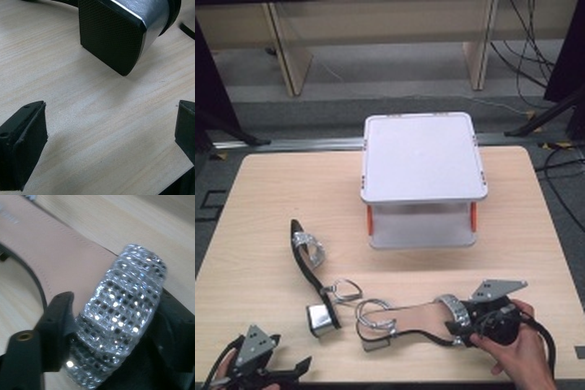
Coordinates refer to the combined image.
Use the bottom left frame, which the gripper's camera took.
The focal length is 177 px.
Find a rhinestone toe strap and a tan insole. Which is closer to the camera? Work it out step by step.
Rhinestone toe strap: pixel (126, 300), depth ≈ 9.8 cm
Tan insole: pixel (45, 247), depth ≈ 16.8 cm
Compare the depths: 9.8 < 16.8
Closer: rhinestone toe strap
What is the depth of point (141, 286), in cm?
9.9
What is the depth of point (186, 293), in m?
0.135
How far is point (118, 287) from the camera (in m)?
0.100
